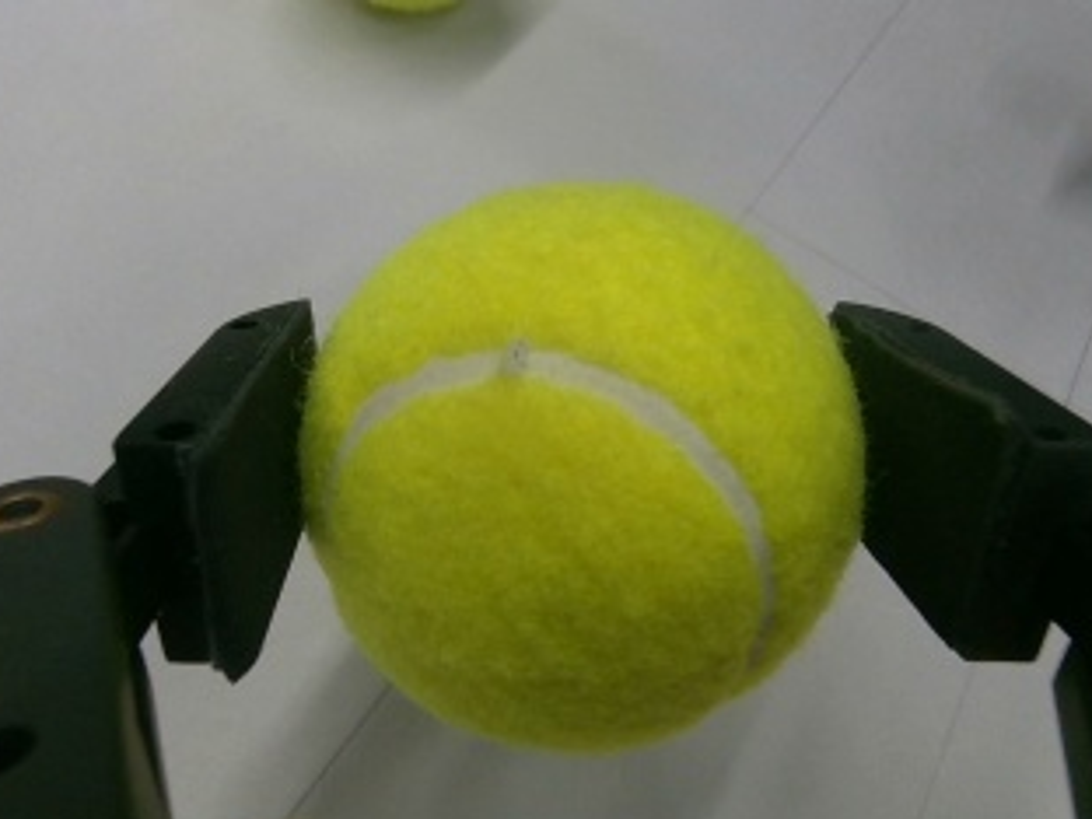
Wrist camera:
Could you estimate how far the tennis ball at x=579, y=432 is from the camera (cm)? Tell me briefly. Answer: Seen from the camera, the tennis ball at x=579, y=432 lies at a depth of 7.5 cm.
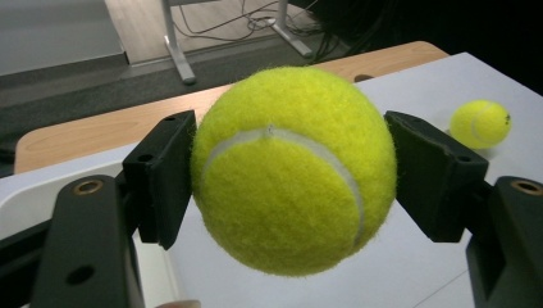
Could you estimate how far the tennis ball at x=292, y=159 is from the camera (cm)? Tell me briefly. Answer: Seen from the camera, the tennis ball at x=292, y=159 lies at a depth of 7.4 cm.
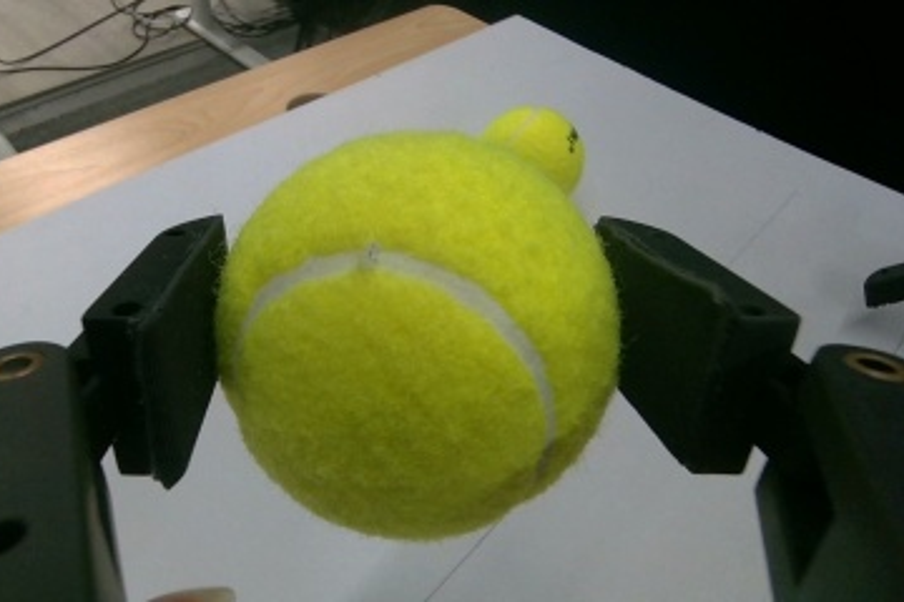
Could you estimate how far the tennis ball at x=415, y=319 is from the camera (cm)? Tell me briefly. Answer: Seen from the camera, the tennis ball at x=415, y=319 lies at a depth of 7.5 cm.
